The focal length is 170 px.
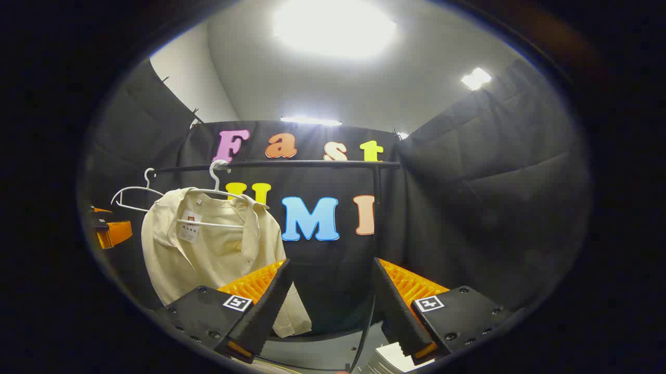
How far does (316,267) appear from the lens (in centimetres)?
88.6

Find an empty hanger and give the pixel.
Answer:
(138,195)

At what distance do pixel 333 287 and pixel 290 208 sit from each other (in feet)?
2.096

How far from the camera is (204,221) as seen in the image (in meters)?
0.332

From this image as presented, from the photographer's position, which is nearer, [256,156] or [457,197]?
[457,197]

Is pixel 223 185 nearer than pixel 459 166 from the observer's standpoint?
No

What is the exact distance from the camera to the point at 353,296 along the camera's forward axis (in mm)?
929

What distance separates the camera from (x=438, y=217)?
793 millimetres

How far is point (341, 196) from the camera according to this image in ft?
3.497

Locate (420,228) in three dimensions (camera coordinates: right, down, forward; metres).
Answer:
(0.550, 0.272, 0.929)

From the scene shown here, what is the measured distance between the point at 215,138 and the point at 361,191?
4.029 feet

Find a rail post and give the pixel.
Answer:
(377, 185)

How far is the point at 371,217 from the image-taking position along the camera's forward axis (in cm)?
105.9

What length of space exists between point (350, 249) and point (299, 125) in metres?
1.103

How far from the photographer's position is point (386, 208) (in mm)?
1107

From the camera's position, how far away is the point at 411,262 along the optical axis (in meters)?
0.929

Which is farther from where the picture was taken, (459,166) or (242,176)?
(242,176)

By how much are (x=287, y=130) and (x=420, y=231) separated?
1.259m

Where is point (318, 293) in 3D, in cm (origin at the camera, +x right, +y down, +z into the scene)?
(-9.7, 72.2, 85.2)
